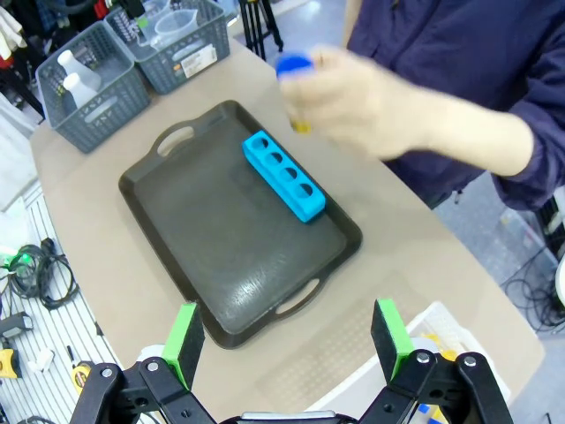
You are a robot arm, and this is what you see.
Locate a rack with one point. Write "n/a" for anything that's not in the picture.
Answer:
<282, 175>
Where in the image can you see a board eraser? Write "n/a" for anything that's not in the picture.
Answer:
n/a
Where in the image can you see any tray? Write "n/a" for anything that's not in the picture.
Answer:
<221, 238>
